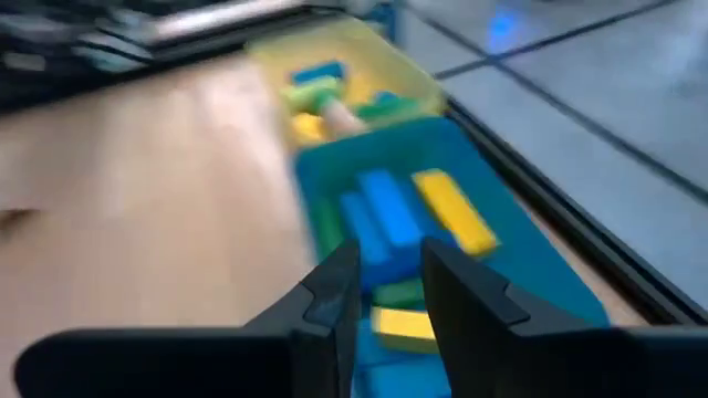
Operator: Pulling a string tight with the blue bar block near column 333, row 67 as the anchor and the yellow block near column 458, row 216 as the far end, which way does it stretch in the image, right or left?
Robot: Right.
Operator: If I crop a thin strip at a time from the left side, which of the blue bar block near column 333, row 67 or the yellow block near column 458, row 216 stays in the picture longer?
Robot: The yellow block.
Operator: In the OpenGL convention, where the camera looks down the negative z axis, which object has the more negative z value, the blue bar block near column 333, row 67 or the yellow block near column 458, row 216?
Robot: The blue bar block.
